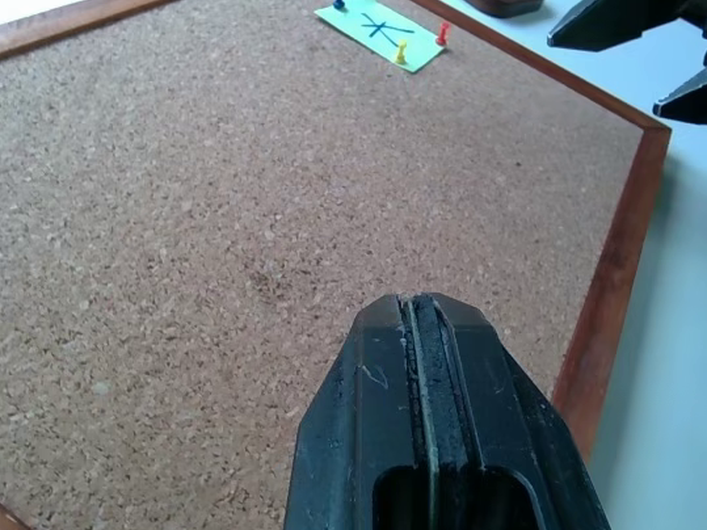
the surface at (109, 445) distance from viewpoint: 13.9 centimetres
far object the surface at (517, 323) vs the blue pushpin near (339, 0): The blue pushpin near (339, 0)
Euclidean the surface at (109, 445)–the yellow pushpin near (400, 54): 25.9 centimetres
